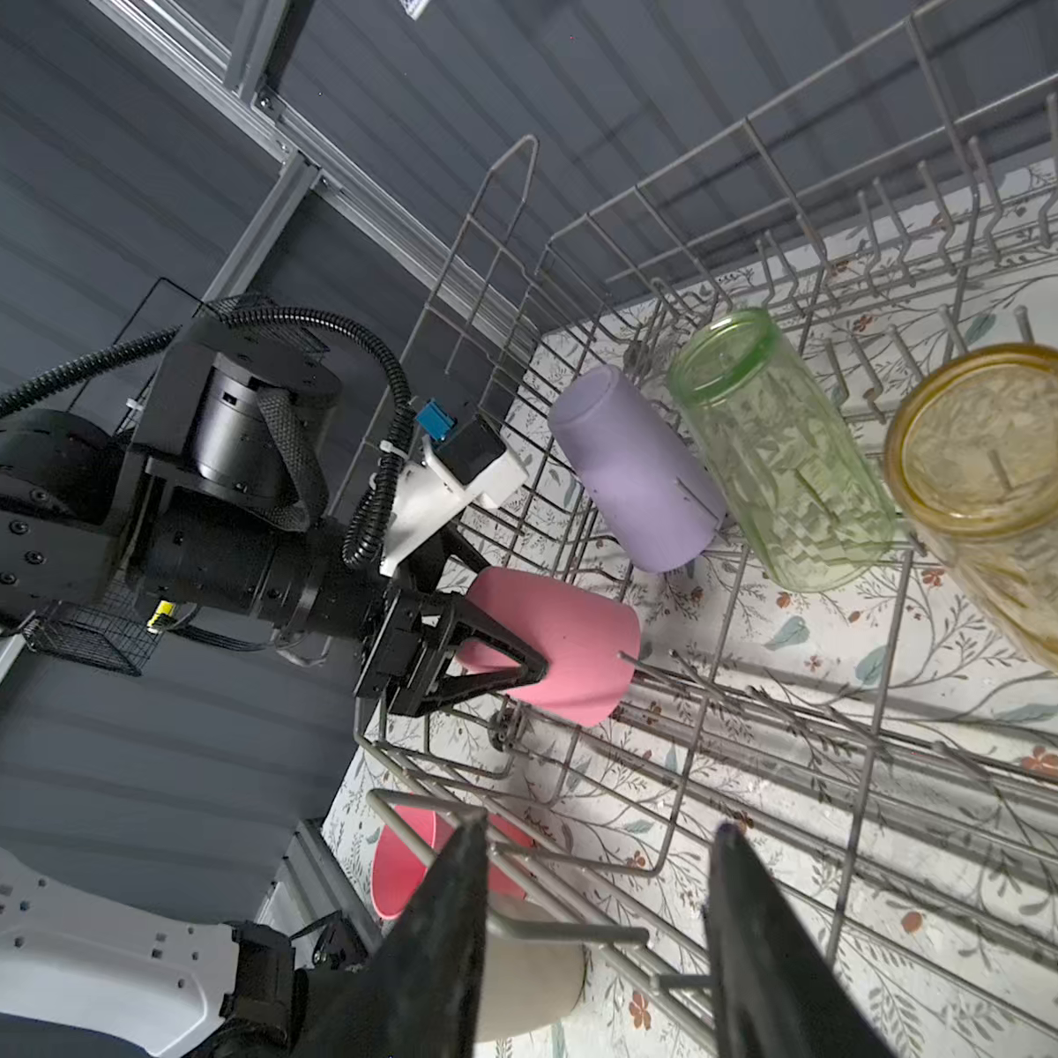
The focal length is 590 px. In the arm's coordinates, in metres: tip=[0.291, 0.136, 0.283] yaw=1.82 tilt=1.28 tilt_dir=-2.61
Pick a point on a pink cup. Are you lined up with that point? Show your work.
Pink cup: pixel (568, 643)
Where the gripper would land, going straight down: (1035, 987)
Error right in the image: about -0.158 m
Error up in the image: about 0.156 m
Image right, in the arm's axes = (cos(yaw), sin(yaw)) = (cos(1.82), sin(1.82)) = (-0.247, 0.969)
Image up, in the arm's axes = (-sin(yaw), cos(yaw)) = (-0.969, -0.247)
Move = error right * image right + error up * image up = -0.158 * (-0.247, 0.969) + 0.156 * (-0.969, -0.247) = (-0.112, -0.192) m
Goal = tip + move = (0.291, 0.136) + (-0.112, -0.192) = (0.179, -0.056) m
Length of the move = sqrt((-0.112)^2 + (-0.192)^2) = 0.222 m
Lined up (within 0.02 m)? 0.222 >= 0.02, so no
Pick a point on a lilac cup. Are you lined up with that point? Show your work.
Lilac cup: pixel (638, 477)
Where the gripper would land, going straight down: (1035, 987)
Error right in the image: about -0.101 m
Error up in the image: about 0.249 m
Image right, in the arm's axes = (cos(yaw), sin(yaw)) = (cos(1.82), sin(1.82)) = (-0.247, 0.969)
Image up, in the arm's axes = (-sin(yaw), cos(yaw)) = (-0.969, -0.247)
Move = error right * image right + error up * image up = -0.101 * (-0.247, 0.969) + 0.249 * (-0.969, -0.247) = (-0.216, -0.159) m
Goal = tip + move = (0.291, 0.136) + (-0.216, -0.159) = (0.075, -0.023) m
Length of the move = sqrt((-0.216)^2 + (-0.159)^2) = 0.268 m
Lined up (within 0.02 m)? 0.268 >= 0.02, so no
